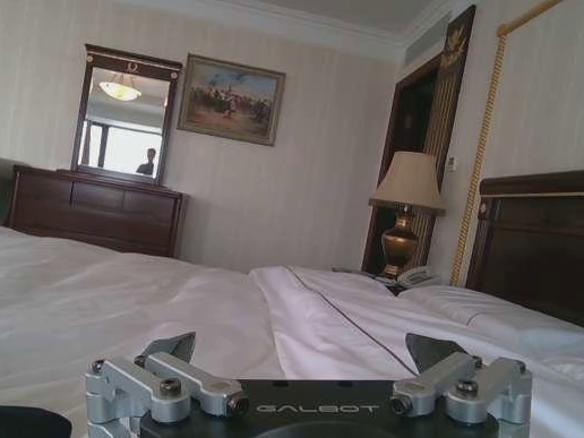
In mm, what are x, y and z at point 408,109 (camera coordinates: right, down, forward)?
(958, -905, 3734)

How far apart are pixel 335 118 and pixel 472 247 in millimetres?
1946

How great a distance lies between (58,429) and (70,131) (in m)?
3.583

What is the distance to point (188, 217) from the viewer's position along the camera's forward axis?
3685 mm

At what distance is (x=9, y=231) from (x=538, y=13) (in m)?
2.433

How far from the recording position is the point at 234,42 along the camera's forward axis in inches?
145.03

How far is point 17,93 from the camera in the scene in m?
3.456

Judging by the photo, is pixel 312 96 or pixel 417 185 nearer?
pixel 417 185

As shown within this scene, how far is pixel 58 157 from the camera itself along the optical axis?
3.515 meters

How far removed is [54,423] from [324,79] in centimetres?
368.9

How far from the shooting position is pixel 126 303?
3.128 feet

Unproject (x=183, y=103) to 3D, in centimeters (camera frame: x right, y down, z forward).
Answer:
(-88.2, -93.7, 363.3)

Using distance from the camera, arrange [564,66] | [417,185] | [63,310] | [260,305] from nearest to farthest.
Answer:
[63,310]
[260,305]
[564,66]
[417,185]

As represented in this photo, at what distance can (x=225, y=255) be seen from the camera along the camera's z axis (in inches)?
147.21

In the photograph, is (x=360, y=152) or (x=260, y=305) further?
(x=360, y=152)

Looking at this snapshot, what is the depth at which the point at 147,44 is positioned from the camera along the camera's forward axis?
11.764 feet

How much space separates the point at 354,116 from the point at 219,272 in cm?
261.0

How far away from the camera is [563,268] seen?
158.9 centimetres

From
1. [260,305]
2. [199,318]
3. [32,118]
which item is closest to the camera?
[199,318]

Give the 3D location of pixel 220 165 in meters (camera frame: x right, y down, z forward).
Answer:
(-0.600, -0.438, 3.706)

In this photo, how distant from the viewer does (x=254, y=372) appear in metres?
0.721

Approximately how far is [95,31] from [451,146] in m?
2.845
